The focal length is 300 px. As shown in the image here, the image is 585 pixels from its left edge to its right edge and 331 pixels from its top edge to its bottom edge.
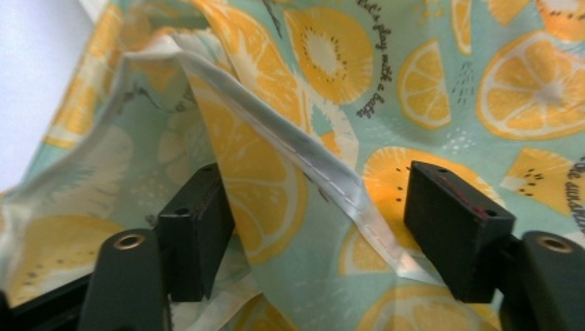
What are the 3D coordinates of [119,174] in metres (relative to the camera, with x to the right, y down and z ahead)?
(-0.052, 0.003, 0.090)

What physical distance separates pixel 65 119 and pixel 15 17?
169 mm

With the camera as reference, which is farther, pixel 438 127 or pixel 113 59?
pixel 438 127

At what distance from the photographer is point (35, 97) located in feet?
0.520

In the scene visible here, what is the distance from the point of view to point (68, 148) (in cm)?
8.1

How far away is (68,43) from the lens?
0.184 meters

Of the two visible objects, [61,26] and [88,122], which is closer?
[88,122]

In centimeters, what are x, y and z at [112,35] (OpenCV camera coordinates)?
(-6.3, -4.6, 10.4)

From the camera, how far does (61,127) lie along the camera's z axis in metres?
0.083

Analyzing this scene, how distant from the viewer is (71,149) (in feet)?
0.267

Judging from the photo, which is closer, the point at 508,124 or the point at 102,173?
the point at 102,173

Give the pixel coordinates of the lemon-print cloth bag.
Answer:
(359, 104)

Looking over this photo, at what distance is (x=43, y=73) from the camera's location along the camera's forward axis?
0.551 feet

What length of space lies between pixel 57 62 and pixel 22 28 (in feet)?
0.128

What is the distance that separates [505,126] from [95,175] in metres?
0.171

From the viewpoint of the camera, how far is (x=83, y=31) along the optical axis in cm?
19.3

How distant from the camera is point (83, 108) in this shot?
97 mm

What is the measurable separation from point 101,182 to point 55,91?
4.38 inches
